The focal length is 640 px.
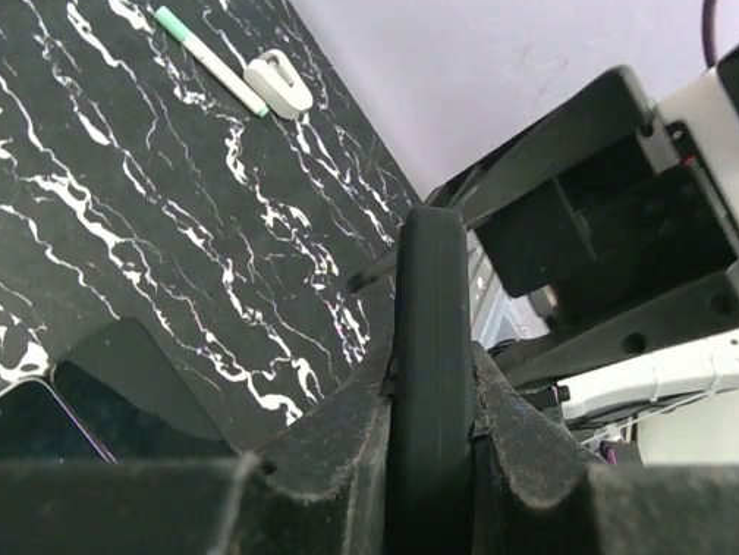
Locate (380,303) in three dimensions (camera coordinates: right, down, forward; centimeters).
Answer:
(1.3, 2.6, 65.8)

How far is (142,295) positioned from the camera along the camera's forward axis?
1.479ft

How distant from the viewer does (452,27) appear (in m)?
0.716

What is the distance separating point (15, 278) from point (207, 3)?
0.344 m

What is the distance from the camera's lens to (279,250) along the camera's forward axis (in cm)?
57.1

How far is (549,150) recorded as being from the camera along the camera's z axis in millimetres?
222

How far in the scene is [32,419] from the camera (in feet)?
1.195

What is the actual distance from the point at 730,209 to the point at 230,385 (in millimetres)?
366

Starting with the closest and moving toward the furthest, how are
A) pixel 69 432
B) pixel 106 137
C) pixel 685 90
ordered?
pixel 685 90, pixel 69 432, pixel 106 137

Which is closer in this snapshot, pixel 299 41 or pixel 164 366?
pixel 164 366

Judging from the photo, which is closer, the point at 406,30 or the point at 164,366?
the point at 164,366

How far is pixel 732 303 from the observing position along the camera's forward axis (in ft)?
0.661

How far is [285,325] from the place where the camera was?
0.544 metres

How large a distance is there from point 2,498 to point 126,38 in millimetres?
554

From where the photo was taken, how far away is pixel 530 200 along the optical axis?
0.246 meters

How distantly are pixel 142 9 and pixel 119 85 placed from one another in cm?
9.0

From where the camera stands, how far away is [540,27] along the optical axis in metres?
0.680

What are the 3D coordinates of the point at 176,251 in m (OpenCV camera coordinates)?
(-0.140, -0.019, 0.486)

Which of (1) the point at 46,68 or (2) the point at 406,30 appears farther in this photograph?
(2) the point at 406,30

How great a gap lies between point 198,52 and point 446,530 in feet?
1.831

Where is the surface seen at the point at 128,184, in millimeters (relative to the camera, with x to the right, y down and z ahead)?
(-171, -67, 475)

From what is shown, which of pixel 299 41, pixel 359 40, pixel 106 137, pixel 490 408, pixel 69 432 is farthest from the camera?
pixel 359 40

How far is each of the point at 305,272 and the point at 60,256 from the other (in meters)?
0.216
